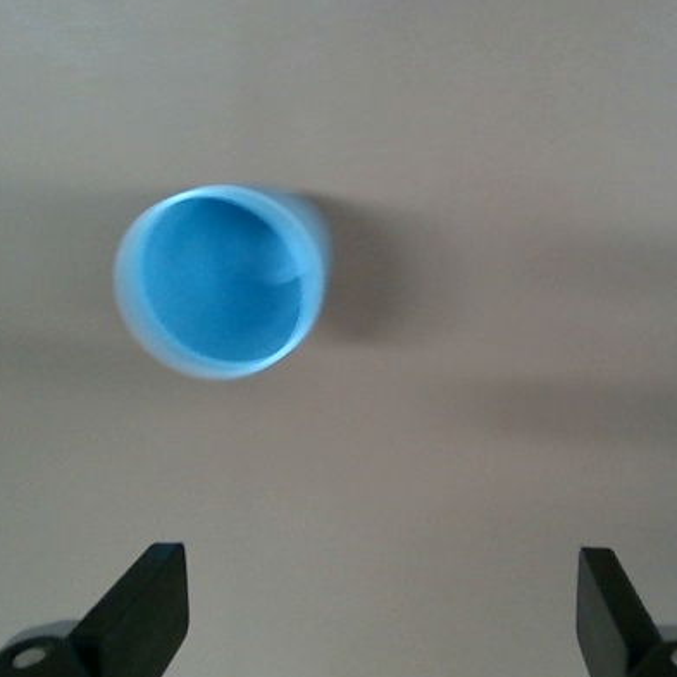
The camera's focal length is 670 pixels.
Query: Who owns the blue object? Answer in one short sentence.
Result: I can't tell from the photo who owns it.
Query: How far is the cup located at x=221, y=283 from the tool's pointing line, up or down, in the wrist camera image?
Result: 56 millimeters up.
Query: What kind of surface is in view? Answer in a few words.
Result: A plain, greyish-beige surface
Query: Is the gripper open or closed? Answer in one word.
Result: Open
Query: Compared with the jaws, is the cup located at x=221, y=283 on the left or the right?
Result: Left.
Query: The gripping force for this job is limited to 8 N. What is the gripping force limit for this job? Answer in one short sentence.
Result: The gripping force limit is 8 N.
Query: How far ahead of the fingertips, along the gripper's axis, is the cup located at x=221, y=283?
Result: Roughly 205 millimeters.
